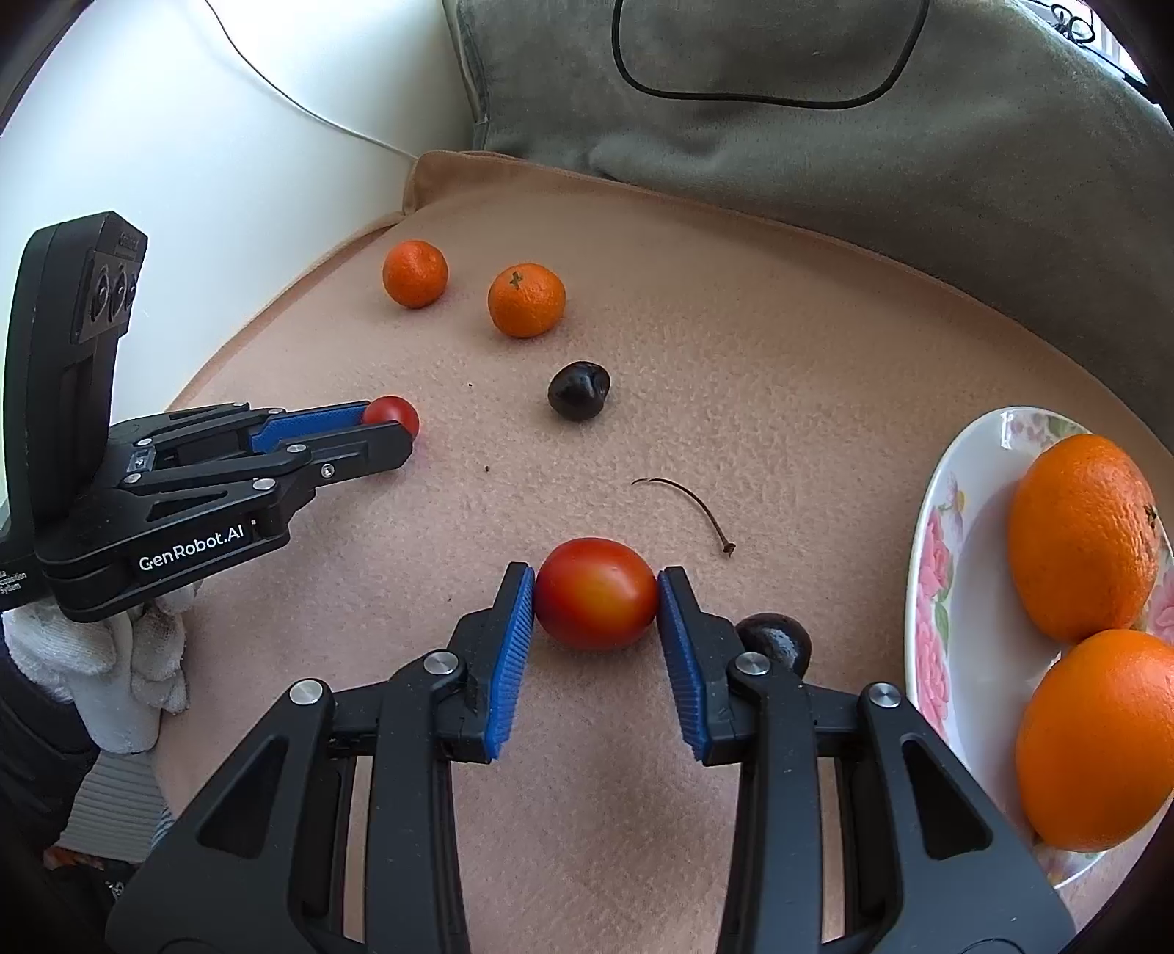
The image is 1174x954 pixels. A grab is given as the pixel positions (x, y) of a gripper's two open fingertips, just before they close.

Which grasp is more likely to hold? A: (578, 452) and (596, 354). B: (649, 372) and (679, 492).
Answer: A

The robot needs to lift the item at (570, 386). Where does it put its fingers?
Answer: [[546, 374], [624, 421]]

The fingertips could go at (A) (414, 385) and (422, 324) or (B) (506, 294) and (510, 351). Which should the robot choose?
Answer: B

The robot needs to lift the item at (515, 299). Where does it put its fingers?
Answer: [[447, 339], [613, 292]]

